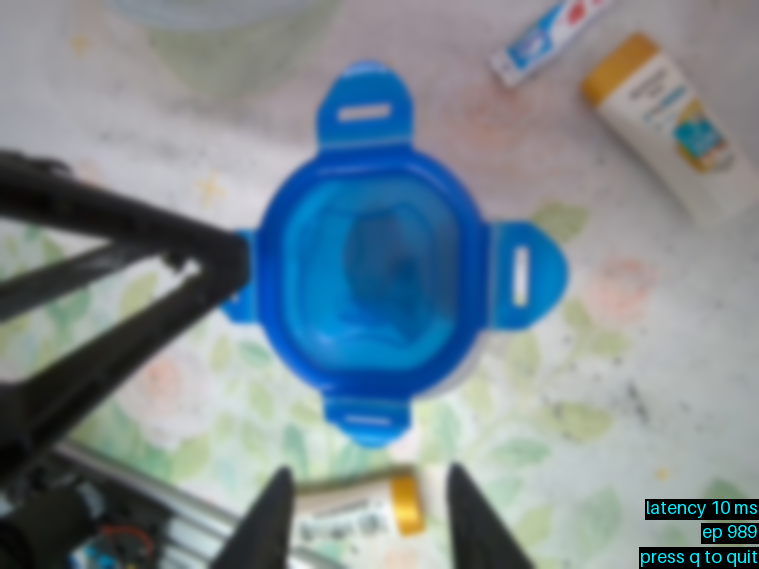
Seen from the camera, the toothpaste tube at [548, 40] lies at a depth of 8.6 inches.
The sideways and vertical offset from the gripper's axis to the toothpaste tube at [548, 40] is 4.8 inches right and 5.4 inches up.
